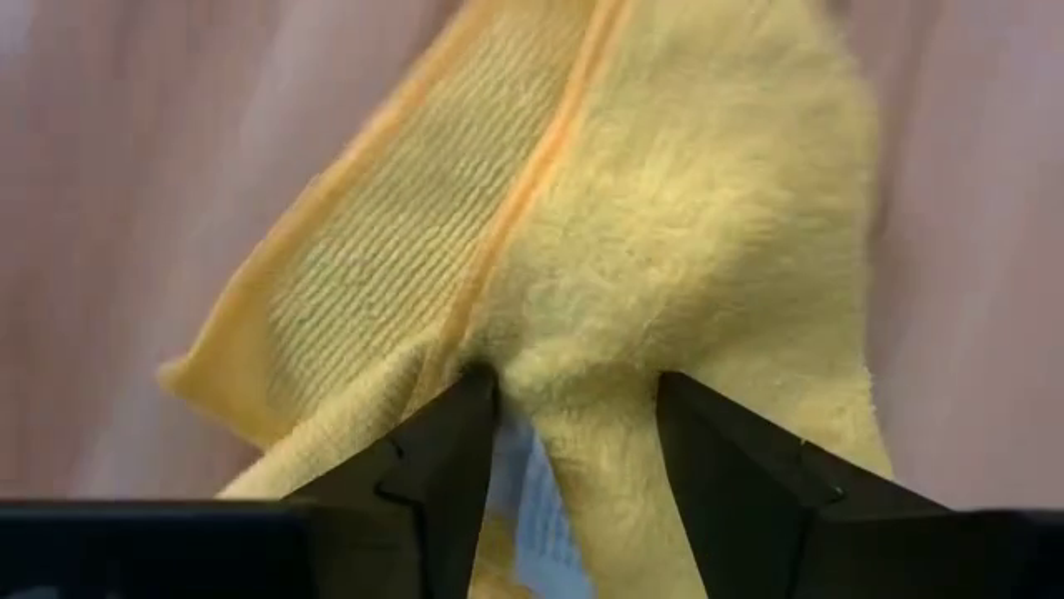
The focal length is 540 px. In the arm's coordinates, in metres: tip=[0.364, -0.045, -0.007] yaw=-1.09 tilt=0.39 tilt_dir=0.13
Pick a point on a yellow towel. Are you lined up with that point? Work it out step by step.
Yellow towel: at (572, 375)
Spot straight below the gripper: (586, 398)
Error right in the image ≈ -0.004 m
Error up in the image ≈ 0.005 m
Image right, in the arm's axes = (cos(yaw), sin(yaw)) = (cos(-1.09), sin(-1.09)) = (0.462, -0.887)
Image up, in the arm's axes = (-sin(yaw), cos(yaw)) = (0.887, 0.462)
Move = error right × image right + error up × image up = -0.004 × (0.462, -0.887) + 0.005 × (0.887, 0.462) = (0.003, 0.006) m
Target = tip + move = (0.364, -0.045) + (0.003, 0.006) = (0.367, -0.039) m
Length of the move = √(0.003² + 0.006²) = 0.007 m
Lined up (within 0.02 m)? 0.007 < 0.02, so yes
